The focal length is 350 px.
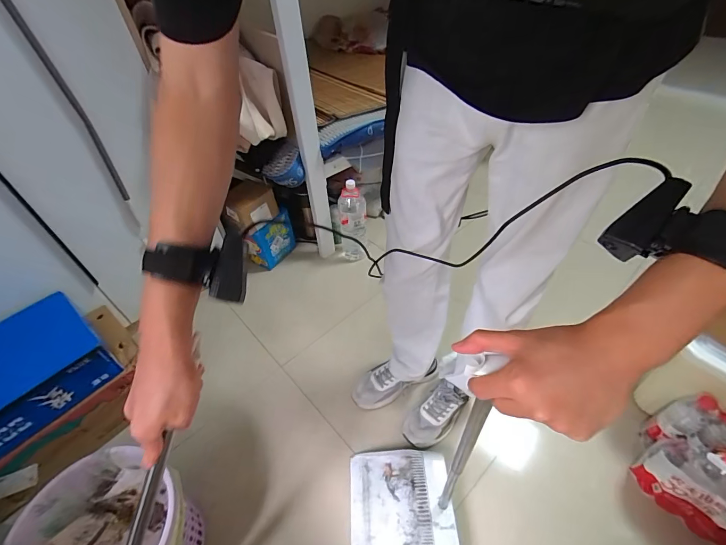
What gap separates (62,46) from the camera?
740 millimetres

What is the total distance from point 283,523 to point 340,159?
1054 millimetres

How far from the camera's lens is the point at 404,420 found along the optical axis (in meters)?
0.953

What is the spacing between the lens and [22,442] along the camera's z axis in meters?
0.798

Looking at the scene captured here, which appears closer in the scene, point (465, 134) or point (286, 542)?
point (465, 134)

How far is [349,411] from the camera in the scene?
1.013 metres

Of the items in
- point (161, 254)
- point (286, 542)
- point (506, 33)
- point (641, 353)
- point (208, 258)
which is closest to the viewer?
point (641, 353)

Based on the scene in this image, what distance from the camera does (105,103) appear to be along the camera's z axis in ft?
2.771

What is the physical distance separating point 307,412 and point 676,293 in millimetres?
951

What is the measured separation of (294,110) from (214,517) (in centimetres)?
109.6

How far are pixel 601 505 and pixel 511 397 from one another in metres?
0.869

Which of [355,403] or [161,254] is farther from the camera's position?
[355,403]

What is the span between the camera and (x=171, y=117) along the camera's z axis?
0.311 meters

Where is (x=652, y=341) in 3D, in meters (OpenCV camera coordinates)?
(0.208, 0.050, 0.252)

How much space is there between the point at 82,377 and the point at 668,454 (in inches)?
51.85

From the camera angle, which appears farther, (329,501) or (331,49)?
(331,49)

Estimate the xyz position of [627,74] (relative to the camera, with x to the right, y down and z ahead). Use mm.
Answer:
(287, -215, 380)

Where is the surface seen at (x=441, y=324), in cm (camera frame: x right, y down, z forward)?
(18.9, 12.6, 84.1)

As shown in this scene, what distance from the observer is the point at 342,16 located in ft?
5.829

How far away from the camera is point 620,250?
0.288 m

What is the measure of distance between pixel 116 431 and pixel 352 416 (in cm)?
66.7

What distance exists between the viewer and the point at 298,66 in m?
0.922

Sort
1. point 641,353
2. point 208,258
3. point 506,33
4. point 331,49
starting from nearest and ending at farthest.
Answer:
point 641,353, point 208,258, point 506,33, point 331,49
